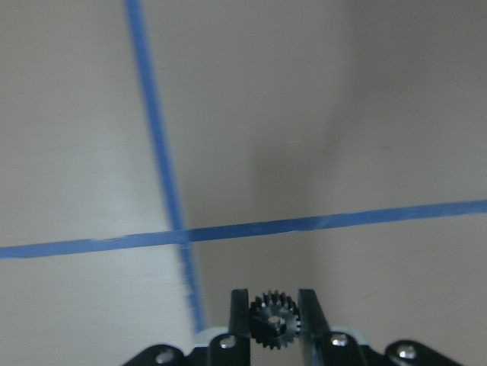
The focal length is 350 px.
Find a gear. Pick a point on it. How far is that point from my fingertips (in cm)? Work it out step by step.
Where the fingertips would meet: pixel (272, 311), depth ≈ 16.0 cm
Gear: pixel (275, 314), depth ≈ 13.8 cm
Ahead = object depth − fingertip depth = 13.8 − 16.0 = -2.2 cm
Right of the fingertips ≈ -0.1 cm
Down from the fingertips ≈ -0.7 cm
Straight-line distance = √(ahead² + right² + down²) = √((-2.2)² + (-0.1)² + (-0.7)²) = 2.3 cm
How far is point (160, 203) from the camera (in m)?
0.253
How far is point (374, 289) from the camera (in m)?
0.267
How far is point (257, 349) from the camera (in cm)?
11.0
